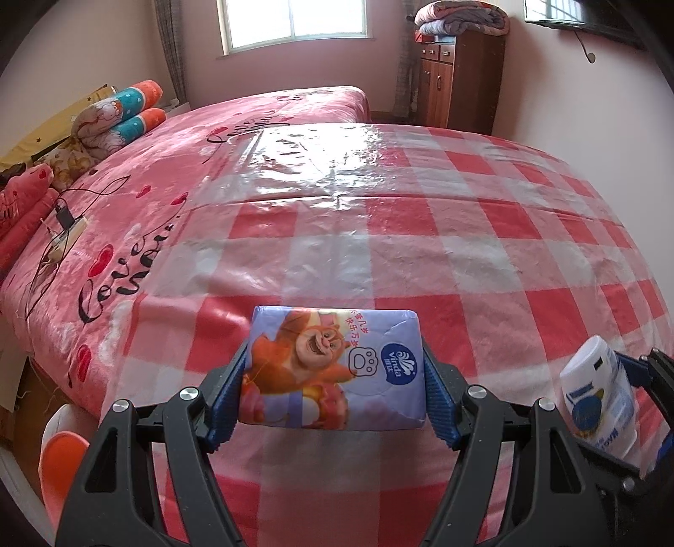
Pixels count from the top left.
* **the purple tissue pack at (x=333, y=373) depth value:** 9.0 cm
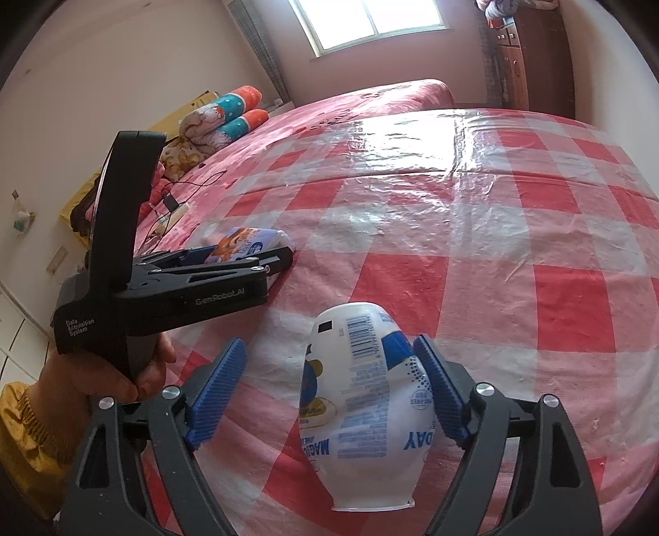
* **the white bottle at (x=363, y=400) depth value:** 8.5 cm
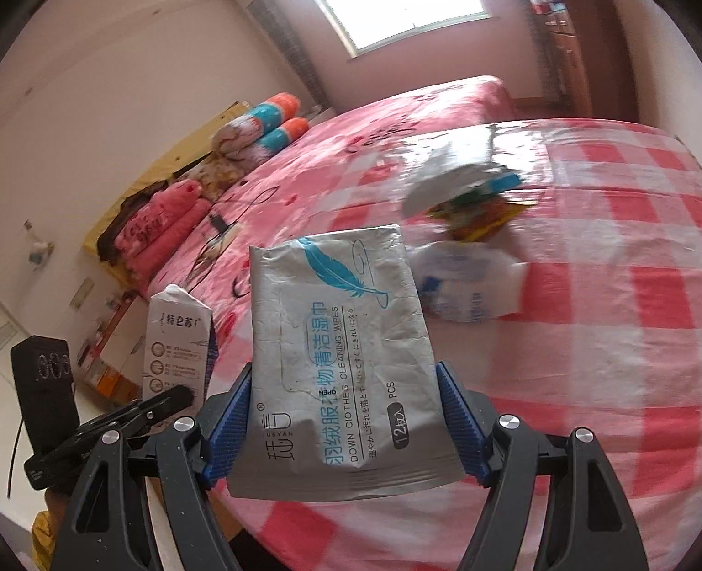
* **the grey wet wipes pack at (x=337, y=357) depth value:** 10.6 cm
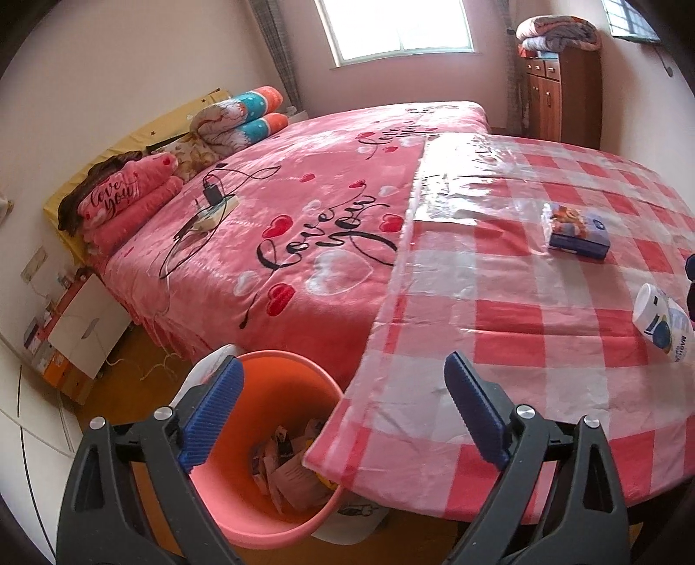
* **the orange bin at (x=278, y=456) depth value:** 31.3 cm
